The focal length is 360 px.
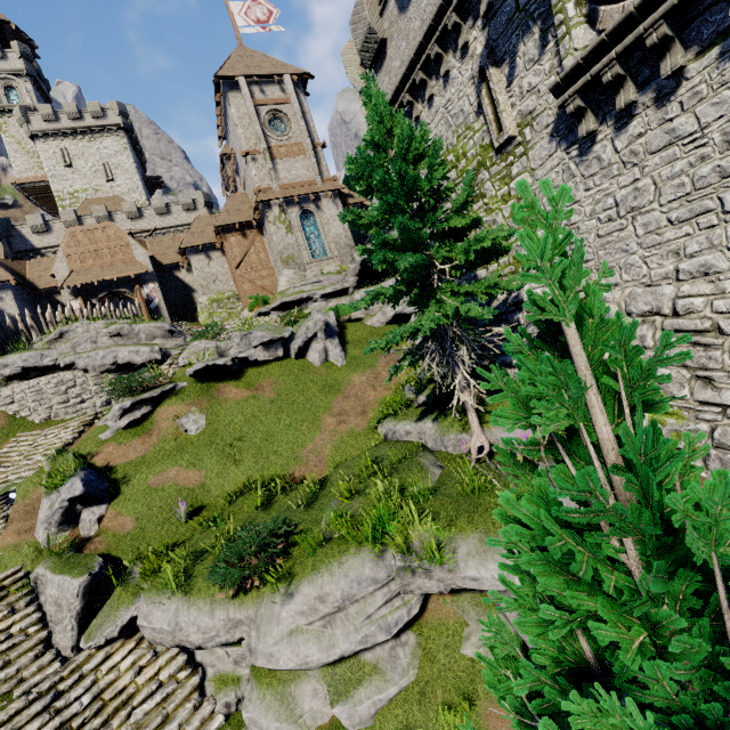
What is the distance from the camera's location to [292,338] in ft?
62.7

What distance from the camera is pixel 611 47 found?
23.4 feet

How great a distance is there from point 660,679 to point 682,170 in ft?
30.0

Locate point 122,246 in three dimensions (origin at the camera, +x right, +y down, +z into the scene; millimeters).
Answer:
(-19071, -9289, 28719)

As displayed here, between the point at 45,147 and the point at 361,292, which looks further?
the point at 45,147

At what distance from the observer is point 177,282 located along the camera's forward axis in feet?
107

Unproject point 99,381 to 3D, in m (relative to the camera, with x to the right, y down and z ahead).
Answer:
(-14.94, 0.93, 20.56)

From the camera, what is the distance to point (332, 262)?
2800 centimetres

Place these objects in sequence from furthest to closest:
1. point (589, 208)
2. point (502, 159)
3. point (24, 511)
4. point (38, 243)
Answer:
point (38, 243), point (24, 511), point (502, 159), point (589, 208)

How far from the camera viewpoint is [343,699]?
648 cm

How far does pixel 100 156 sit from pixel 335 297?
43063mm

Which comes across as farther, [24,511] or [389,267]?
[24,511]

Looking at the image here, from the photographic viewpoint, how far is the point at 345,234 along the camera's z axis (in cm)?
2827

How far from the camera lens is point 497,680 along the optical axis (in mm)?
2189

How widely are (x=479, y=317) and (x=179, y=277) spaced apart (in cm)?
3168

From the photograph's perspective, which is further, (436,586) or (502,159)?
(502,159)

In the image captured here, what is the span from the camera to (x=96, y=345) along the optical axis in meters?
20.9

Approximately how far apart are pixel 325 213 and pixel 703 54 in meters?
24.2

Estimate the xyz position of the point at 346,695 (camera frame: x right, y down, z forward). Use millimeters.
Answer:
(-337, 5905, 6527)

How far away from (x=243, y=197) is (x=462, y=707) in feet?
109

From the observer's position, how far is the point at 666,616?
4.02ft

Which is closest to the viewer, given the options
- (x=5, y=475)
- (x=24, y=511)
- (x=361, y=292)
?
(x=24, y=511)

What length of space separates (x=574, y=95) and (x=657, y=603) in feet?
33.6
